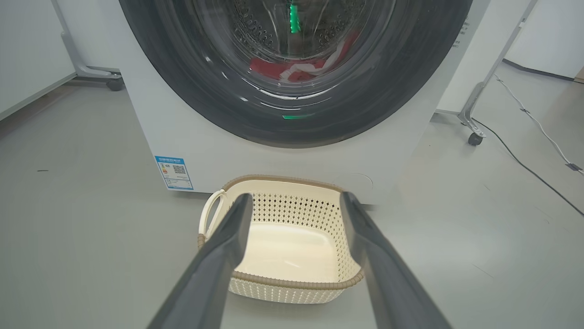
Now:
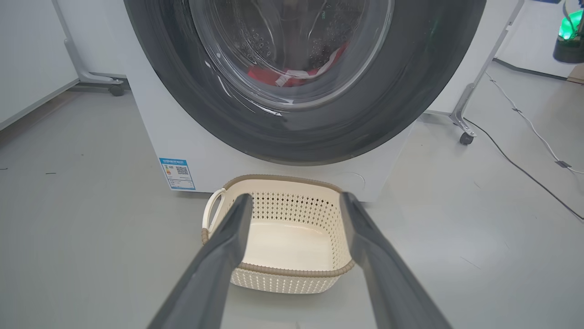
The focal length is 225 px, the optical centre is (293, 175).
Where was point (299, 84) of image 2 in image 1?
[305, 78]
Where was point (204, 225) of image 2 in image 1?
[201, 230]
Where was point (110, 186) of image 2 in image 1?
[105, 185]
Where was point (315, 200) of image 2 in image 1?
[319, 202]
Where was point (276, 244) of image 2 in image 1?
[278, 248]
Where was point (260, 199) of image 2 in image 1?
[261, 201]
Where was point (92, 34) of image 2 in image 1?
[90, 27]
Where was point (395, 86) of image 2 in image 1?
[411, 82]
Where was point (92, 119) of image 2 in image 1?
[89, 114]
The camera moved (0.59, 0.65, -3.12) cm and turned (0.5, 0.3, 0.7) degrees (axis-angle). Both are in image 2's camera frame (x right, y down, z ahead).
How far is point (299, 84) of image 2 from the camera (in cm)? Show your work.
Match in image 1: (305, 78)
Lens distortion: small
With the camera's turn undone = (305, 78) rotated by (-0.5, -0.3, -0.7) degrees = (303, 80)
Disparity in x = 303 - 299 = 4 px, too small to triangulate
Depth ≈ 45.5 cm
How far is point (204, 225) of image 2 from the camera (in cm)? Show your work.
Match in image 1: (201, 230)
Lens distortion: small
With the camera's turn undone = (201, 230) rotated by (-0.5, -0.3, -0.7) degrees = (200, 233)
Disparity in y = 233 - 225 = 8 px, too small to triangulate
Depth ≈ 39.5 cm
